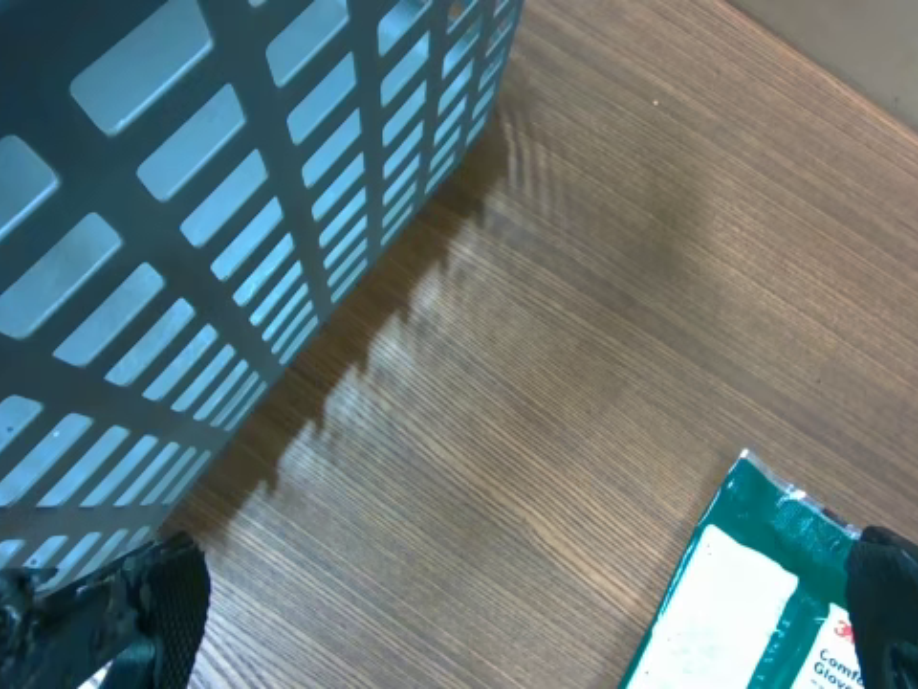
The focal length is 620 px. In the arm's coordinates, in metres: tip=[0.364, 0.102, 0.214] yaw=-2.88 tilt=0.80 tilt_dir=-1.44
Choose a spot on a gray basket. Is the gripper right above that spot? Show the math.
Gray basket: at (188, 152)
Where the gripper would land: (470, 560)
Offset right in the picture ~ -0.069 m
Offset up in the picture ~ 0.079 m
Picture right, in the arm's axes = (cos(yaw), sin(yaw)) = (cos(-2.88), sin(-2.88)) = (-0.966, -0.259)
Picture up, in the arm's axes = (-sin(yaw), cos(yaw)) = (0.259, -0.966)
Move = offset right * picture right + offset up * picture up = -0.069 * (-0.966, -0.259) + 0.079 * (0.259, -0.966) = (0.087, -0.058) m
Goal = tip + move = (0.364, 0.102) + (0.087, -0.058) = (0.451, 0.044) m
Distance to move = sqrt(0.087**2 + (-0.058)**2) = 0.105 m
Lined up (within 0.02 m)? 0.105 >= 0.02, so no
